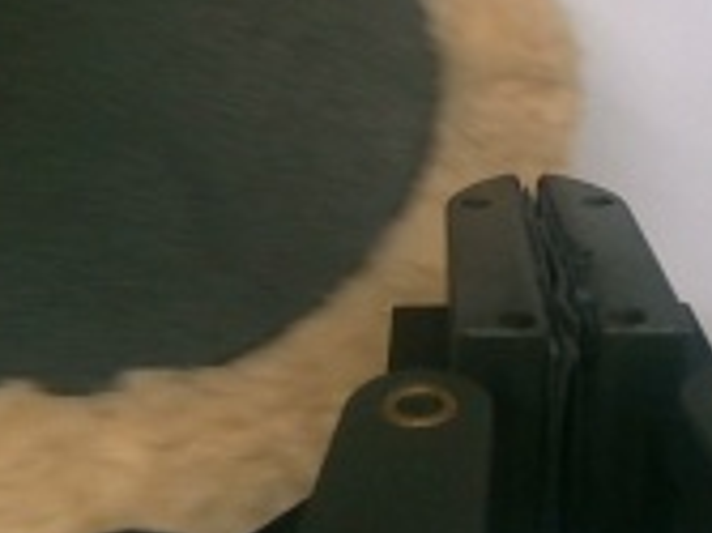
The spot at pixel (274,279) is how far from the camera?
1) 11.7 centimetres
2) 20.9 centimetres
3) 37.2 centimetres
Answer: 1
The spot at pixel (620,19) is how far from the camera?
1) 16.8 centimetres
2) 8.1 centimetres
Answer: 1
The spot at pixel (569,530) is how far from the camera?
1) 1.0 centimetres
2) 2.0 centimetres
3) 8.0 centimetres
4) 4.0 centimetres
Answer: 3
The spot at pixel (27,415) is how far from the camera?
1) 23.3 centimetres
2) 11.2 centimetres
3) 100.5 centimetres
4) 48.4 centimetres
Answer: 2
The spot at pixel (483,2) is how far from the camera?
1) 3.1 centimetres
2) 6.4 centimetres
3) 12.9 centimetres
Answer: 3
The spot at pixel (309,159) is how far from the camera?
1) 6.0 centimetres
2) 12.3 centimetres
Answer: 2
